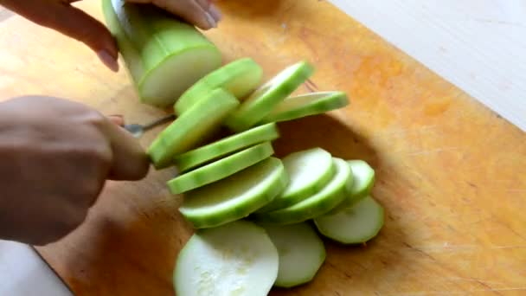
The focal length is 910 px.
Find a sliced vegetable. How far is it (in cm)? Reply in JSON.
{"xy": [220, 169], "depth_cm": 51.4}
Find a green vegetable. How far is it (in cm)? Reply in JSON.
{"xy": [234, 195], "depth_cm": 52.7}
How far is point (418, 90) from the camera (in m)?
0.600
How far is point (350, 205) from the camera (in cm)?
54.0
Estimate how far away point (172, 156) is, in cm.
55.5
